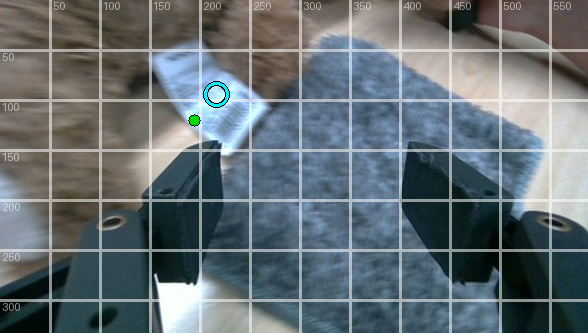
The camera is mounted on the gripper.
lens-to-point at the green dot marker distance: 171 mm
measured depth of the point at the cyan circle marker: 175 mm
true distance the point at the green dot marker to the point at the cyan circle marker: 19 mm
